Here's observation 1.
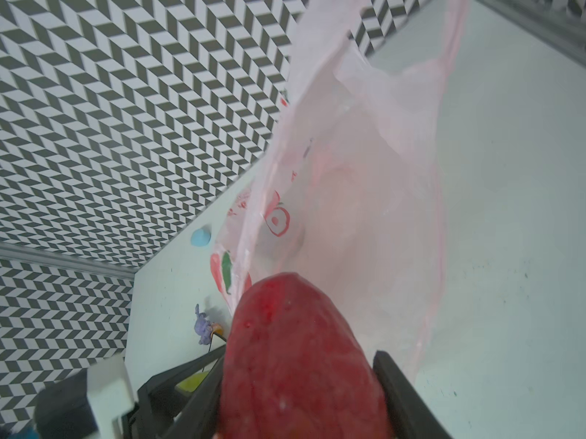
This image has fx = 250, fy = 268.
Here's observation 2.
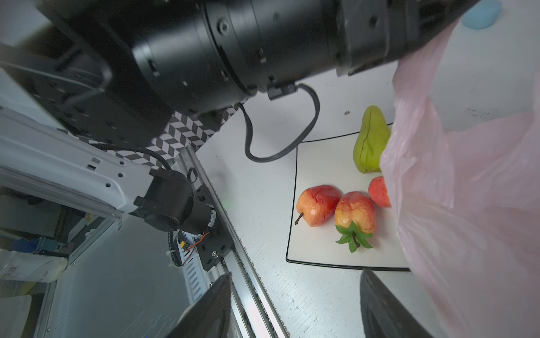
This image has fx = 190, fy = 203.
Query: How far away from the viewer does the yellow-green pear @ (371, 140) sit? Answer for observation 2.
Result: 261 millimetres
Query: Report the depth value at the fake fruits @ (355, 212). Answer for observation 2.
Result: 243 millimetres
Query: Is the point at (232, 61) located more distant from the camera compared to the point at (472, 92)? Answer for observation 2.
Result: no
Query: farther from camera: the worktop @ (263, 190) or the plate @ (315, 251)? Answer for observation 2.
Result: the worktop
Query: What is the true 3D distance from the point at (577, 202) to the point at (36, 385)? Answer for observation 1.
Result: 1102 millimetres
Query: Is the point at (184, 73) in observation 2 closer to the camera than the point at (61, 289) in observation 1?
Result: yes
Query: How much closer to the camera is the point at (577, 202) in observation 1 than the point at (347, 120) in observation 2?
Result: 114 millimetres
